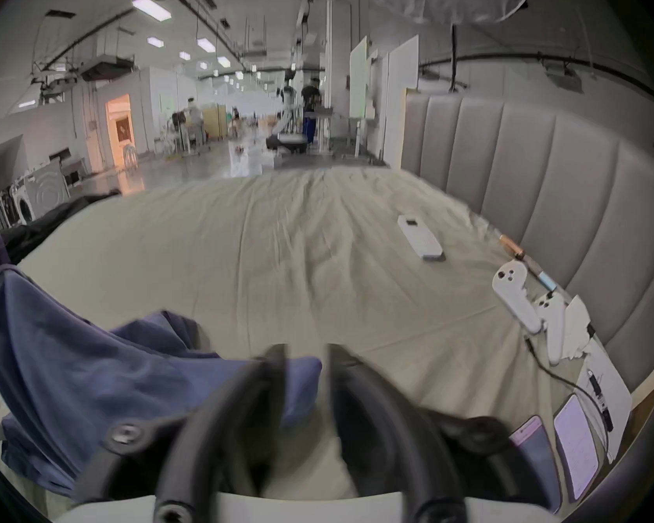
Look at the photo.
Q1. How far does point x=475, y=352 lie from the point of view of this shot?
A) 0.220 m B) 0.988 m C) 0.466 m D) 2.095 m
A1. A

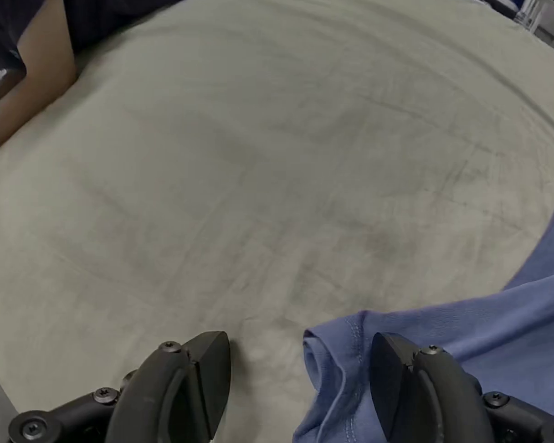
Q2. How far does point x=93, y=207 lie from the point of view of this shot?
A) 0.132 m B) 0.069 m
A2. A

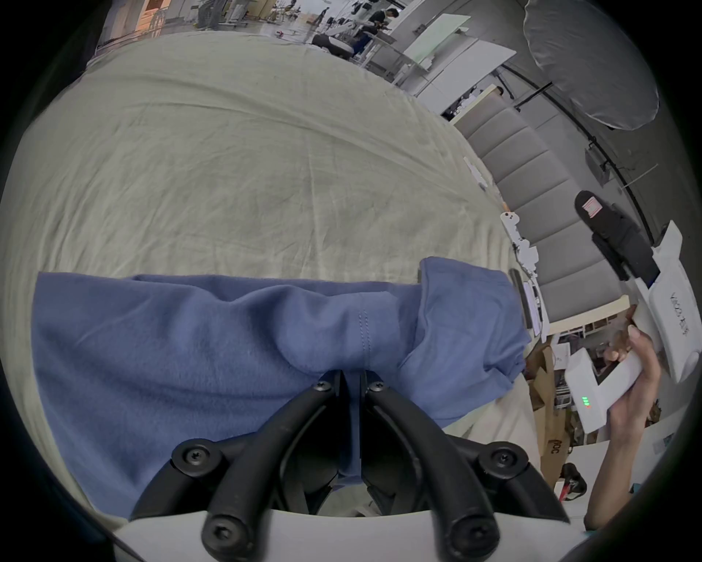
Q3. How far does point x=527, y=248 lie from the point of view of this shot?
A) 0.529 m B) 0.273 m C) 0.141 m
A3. A

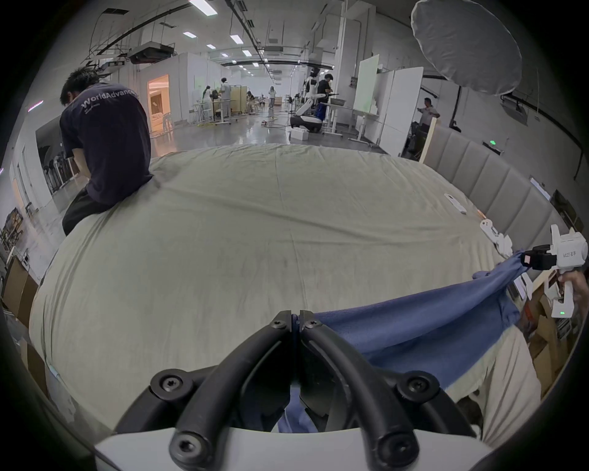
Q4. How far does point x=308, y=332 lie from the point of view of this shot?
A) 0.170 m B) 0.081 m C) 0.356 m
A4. B

